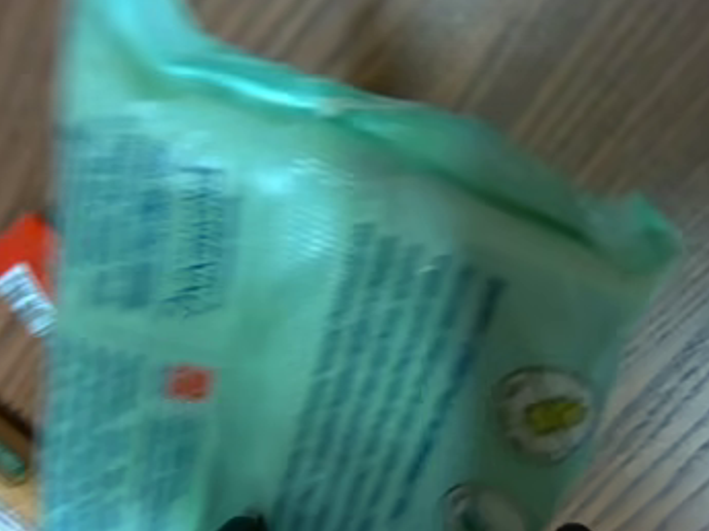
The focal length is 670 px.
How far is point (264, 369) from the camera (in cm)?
8.4
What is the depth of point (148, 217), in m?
0.078
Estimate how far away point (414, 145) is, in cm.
7.4
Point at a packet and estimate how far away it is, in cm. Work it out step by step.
Location: (352, 293)
Opposite edges: (59, 296), (616, 361)
Span in pixels = √((616 - 59)² + (361 - 296)²) = 561 px
Physical span ≈ 6.9 cm
Distance from the camera = focal length · physical span / span in pixels = 670 · 6.9 / 561 = 8.2 cm
